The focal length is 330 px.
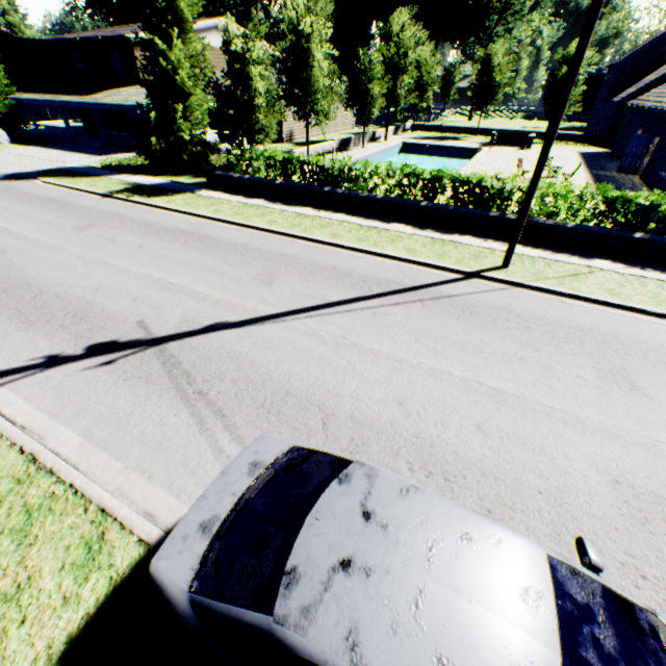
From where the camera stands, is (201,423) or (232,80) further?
(232,80)

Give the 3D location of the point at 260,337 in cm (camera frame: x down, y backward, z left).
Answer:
(10, -697, 151)

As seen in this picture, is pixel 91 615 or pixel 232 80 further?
pixel 232 80

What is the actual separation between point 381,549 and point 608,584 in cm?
180

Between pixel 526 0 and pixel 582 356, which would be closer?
pixel 582 356

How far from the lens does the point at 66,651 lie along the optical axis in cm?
302

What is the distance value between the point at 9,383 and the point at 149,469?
3513 millimetres

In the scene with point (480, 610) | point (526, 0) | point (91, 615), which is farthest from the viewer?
point (526, 0)

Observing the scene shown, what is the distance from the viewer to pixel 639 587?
141 inches

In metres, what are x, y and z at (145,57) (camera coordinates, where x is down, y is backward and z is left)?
(-13.96, -16.89, 9.53)

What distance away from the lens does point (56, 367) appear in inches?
242

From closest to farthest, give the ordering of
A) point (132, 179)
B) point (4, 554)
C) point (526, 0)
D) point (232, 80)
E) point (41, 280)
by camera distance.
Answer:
point (4, 554) → point (41, 280) → point (232, 80) → point (132, 179) → point (526, 0)

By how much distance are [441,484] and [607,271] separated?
9103mm

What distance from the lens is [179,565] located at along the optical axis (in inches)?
103

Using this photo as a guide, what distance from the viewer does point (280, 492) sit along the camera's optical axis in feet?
9.56

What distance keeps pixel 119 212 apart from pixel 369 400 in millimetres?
13494

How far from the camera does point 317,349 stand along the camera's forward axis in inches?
264

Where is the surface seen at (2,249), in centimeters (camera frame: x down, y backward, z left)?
(-260, -1034, 1026)

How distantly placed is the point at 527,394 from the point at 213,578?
546cm

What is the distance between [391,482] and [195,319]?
6064 mm

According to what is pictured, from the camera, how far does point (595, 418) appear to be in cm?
540

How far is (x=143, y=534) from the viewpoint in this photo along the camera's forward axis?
381cm

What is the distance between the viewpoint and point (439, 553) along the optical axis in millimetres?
2334
